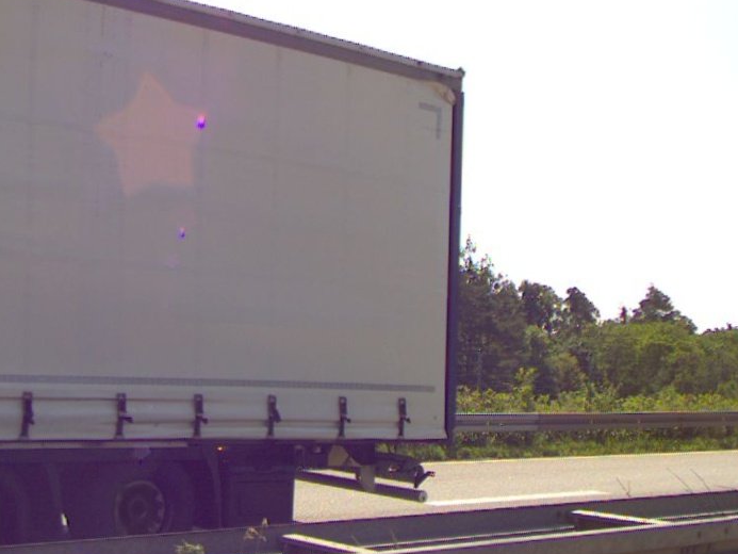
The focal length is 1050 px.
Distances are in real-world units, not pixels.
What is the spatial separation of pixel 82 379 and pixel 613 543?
3.60m

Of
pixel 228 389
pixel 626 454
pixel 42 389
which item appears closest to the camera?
pixel 42 389

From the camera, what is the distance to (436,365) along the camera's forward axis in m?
9.20

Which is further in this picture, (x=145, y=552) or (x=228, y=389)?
(x=228, y=389)

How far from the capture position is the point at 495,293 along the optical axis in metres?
9.76

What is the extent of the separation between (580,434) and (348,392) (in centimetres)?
1302

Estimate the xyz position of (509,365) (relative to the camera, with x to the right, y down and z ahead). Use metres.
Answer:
(1.22, 0.78, 9.87)

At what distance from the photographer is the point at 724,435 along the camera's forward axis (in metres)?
22.7

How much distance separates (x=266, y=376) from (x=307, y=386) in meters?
0.45

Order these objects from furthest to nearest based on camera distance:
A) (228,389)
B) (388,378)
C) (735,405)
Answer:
(735,405)
(388,378)
(228,389)

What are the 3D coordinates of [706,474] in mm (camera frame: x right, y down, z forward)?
(4655, 2709, 15909)

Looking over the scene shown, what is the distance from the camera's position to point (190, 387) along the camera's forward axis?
747cm

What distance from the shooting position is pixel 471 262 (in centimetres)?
956

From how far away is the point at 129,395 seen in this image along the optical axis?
7.14 meters

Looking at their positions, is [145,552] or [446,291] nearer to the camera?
[145,552]

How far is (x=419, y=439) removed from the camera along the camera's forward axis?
29.8 ft

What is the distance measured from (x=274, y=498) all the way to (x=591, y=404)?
15400 mm

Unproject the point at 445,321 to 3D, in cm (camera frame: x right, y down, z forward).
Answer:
(62, 37, 930)

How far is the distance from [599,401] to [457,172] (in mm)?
14010

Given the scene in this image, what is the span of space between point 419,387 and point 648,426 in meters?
14.2

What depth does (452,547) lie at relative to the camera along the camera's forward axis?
5262 millimetres

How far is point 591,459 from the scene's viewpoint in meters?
17.8

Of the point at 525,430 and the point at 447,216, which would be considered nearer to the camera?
the point at 447,216
